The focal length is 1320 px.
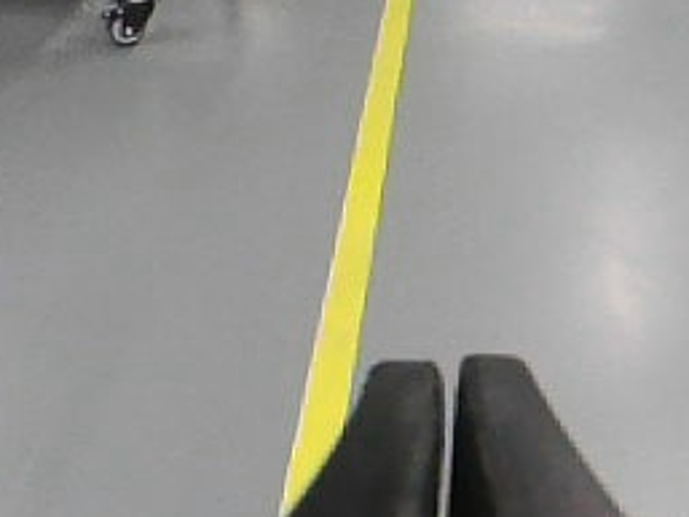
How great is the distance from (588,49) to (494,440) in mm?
2498

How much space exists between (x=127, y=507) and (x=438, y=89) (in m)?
1.124

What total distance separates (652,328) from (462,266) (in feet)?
0.941

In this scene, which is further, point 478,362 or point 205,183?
point 205,183

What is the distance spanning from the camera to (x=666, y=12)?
8.808 feet

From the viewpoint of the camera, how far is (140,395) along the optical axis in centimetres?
165.9

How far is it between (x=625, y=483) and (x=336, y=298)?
49.9 centimetres

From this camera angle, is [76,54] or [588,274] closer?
[588,274]

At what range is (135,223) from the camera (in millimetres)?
2000

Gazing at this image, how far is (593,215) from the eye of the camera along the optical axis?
199.4 cm

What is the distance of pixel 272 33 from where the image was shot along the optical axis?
260.2 cm

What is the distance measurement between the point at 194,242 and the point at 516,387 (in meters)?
1.854

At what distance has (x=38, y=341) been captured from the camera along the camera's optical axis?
1.757m

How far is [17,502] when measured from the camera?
4.953 ft

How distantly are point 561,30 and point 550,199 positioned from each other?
0.670 meters

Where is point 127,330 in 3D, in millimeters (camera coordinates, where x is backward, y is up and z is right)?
(-1770, -92, -279)

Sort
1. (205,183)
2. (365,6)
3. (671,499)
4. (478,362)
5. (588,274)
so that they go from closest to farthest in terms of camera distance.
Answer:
(478,362), (671,499), (588,274), (205,183), (365,6)

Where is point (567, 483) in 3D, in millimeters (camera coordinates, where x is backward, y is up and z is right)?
(-95, -16, 16)

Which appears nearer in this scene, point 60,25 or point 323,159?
point 323,159

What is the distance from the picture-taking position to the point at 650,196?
204.6cm

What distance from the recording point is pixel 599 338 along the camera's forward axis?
1736mm

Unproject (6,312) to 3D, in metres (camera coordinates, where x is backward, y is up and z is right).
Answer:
(-1.816, -0.067, -0.442)

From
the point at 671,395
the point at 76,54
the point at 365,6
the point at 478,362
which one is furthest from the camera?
the point at 365,6
